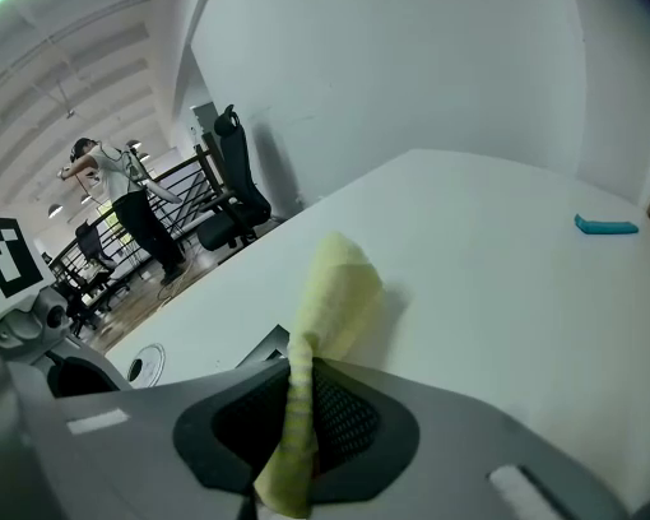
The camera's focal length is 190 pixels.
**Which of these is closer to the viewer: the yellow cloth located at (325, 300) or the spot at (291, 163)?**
yellow cloth located at (325, 300)

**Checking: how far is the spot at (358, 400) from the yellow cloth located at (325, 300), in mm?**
60

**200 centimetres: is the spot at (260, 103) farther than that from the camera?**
No

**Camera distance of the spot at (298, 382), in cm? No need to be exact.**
9

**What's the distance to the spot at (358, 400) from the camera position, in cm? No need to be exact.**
6

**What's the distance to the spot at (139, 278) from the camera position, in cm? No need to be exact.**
206

